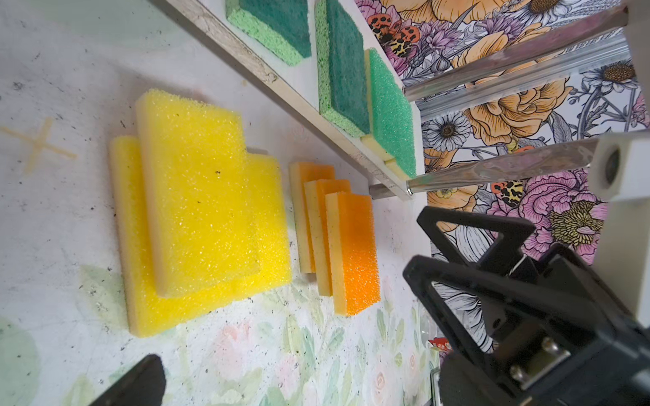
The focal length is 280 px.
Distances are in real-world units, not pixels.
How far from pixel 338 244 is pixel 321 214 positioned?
0.04m

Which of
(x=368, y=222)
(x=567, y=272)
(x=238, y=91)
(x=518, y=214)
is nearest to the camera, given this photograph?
(x=567, y=272)

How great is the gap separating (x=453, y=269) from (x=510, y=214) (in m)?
0.73

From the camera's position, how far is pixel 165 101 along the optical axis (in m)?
0.17

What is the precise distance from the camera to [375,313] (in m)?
0.46

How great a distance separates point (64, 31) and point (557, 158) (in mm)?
493

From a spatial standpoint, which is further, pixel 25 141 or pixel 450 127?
pixel 450 127

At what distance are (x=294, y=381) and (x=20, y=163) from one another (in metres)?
0.27

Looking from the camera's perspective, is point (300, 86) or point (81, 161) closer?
point (81, 161)

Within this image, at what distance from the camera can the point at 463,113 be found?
88.8 cm

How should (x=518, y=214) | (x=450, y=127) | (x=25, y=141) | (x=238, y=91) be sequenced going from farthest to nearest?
(x=450, y=127), (x=518, y=214), (x=238, y=91), (x=25, y=141)

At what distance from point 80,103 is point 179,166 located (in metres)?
0.07

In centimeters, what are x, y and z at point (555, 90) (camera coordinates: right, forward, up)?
(58.3, 77.6, 26.7)

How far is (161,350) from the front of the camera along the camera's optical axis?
181mm

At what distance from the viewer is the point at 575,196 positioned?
707 mm

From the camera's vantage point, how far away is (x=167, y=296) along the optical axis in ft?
0.51

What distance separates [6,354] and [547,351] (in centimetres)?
25.6

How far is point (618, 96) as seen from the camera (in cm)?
71.0

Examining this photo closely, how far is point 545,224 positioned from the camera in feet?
2.38

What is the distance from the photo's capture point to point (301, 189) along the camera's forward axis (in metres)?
0.31

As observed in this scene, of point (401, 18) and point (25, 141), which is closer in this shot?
point (25, 141)

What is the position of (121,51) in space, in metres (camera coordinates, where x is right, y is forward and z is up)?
(-0.141, 0.188, 0.098)

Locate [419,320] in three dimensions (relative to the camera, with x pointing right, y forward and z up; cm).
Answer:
(20.1, 62.6, -23.9)
